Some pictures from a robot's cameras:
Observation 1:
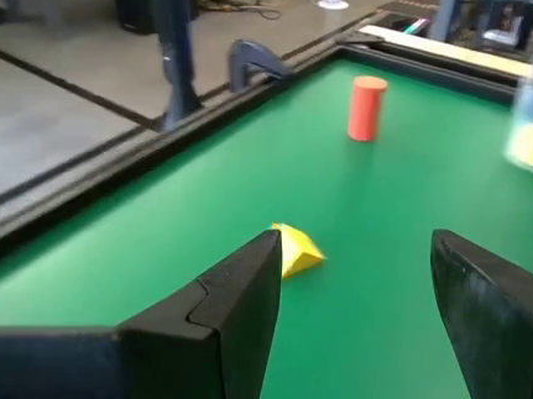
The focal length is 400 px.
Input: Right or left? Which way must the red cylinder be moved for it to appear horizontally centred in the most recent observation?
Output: left
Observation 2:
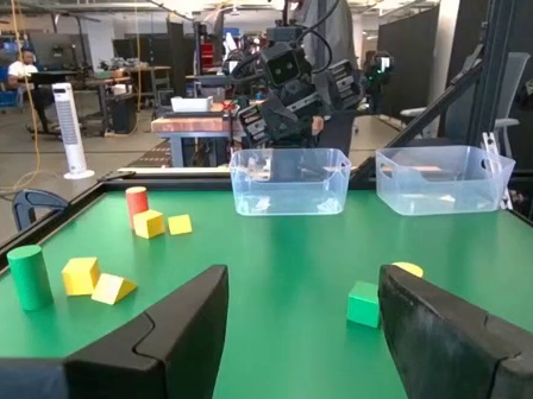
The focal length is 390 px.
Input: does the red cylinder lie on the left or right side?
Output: left
